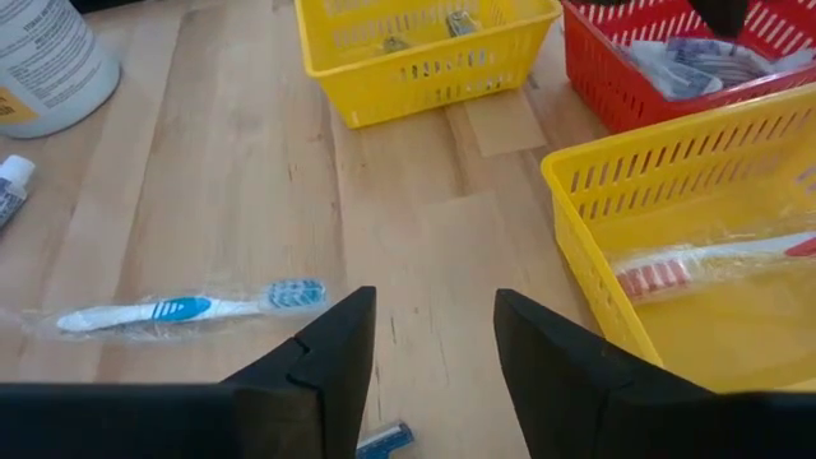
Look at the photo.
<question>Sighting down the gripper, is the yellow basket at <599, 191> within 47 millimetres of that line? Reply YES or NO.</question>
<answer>NO</answer>
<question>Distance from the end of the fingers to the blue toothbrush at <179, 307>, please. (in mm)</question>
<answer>It's 172 millimetres.</answer>
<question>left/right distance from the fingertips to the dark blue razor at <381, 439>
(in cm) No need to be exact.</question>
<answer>Should be 2 centimetres to the left.</answer>
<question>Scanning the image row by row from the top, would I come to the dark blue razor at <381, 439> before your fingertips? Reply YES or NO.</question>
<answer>NO.</answer>
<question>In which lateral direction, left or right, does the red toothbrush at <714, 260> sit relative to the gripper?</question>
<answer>Right for the red toothbrush at <714, 260>.</answer>
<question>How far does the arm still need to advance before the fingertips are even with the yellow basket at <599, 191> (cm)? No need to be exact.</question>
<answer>Approx. 10 centimetres.</answer>
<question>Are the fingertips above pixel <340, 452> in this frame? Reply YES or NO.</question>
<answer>YES.</answer>
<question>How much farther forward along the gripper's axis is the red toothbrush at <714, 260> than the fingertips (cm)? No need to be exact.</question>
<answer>Roughly 7 centimetres.</answer>
